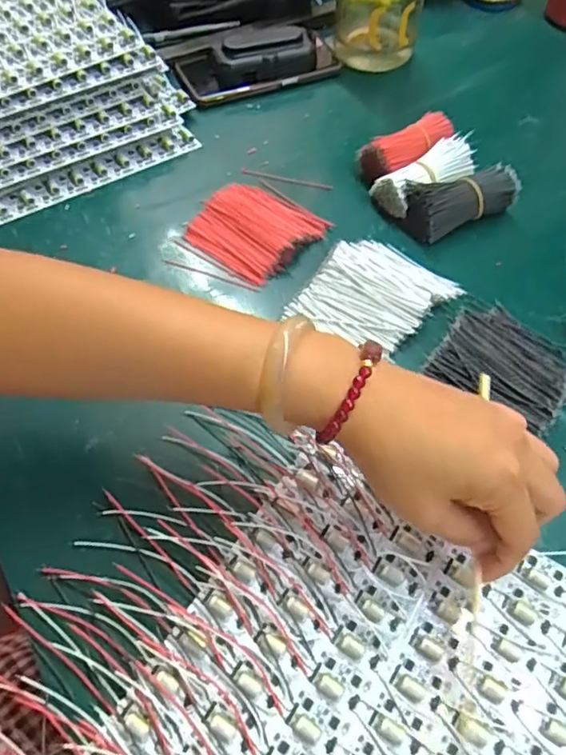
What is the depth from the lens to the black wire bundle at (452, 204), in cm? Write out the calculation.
Opposite edges: (399, 221), (518, 193)
Actual size across the line of sight ≈ 10.2 cm
Apparent size = √((518 - 399)² + (221 - 193)²) = 122 px
Focal length ≈ 600 px
Depth = focal length · actual size / apparent size = 600 · 10.2 / 122 = 50.2 cm
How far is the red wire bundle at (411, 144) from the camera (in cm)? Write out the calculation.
Opposite edges: (359, 168), (450, 120)
Actual size across the line of sight ≈ 9.2 cm
Apparent size = √((450 - 359)² + (168 - 120)²) = 103 px
Depth = focal length · actual size / apparent size = 600 · 9.2 / 103 = 53.6 cm
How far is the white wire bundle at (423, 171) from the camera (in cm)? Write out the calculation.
Opposite edges: (370, 198), (471, 133)
Actual size across the line of sight ≈ 10.3 cm
Apparent size = √((471 - 370)² + (198 - 133)²) = 120 px
Depth = focal length · actual size / apparent size = 600 · 10.3 / 120 = 51.5 cm
